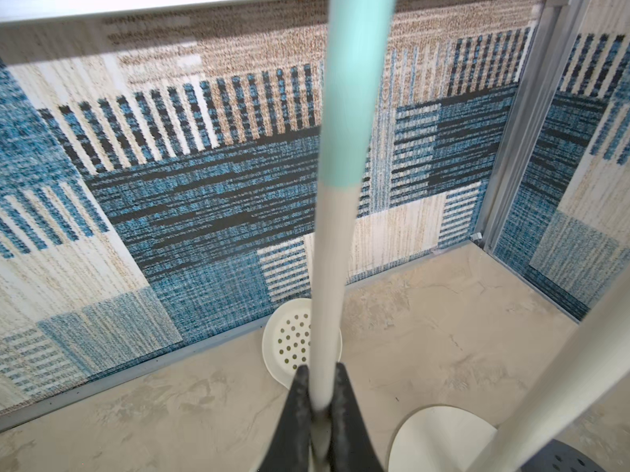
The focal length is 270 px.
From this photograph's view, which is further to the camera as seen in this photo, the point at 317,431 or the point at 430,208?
the point at 430,208

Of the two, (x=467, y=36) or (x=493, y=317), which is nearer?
(x=467, y=36)

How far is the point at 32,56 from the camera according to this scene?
0.211 meters

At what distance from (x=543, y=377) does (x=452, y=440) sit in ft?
0.682

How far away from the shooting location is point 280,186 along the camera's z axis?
1.130 feet

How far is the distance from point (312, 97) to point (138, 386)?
1.346 ft

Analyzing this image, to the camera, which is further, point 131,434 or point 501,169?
point 501,169

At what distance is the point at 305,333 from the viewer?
364 mm

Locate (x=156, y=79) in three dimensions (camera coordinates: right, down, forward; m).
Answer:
(-0.144, -0.133, 0.245)

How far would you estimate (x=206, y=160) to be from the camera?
0.298 metres

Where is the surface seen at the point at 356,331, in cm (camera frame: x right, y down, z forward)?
(6.1, 12.9, 39.3)

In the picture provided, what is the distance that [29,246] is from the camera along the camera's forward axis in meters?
0.284

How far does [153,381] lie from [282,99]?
37.7cm

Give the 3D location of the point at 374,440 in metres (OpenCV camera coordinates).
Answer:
(0.066, 0.209, 0.297)

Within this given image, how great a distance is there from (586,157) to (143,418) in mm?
647

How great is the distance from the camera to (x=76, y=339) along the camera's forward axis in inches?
14.12

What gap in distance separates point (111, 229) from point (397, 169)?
36.8 centimetres

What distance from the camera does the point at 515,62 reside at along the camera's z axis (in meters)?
0.359

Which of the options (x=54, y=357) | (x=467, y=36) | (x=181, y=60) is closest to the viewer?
(x=181, y=60)

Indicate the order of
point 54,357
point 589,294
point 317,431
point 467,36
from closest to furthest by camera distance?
point 317,431
point 467,36
point 54,357
point 589,294

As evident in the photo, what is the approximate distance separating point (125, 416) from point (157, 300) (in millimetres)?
133

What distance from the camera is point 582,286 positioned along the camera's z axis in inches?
15.69

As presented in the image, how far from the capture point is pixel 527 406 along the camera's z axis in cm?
14.5
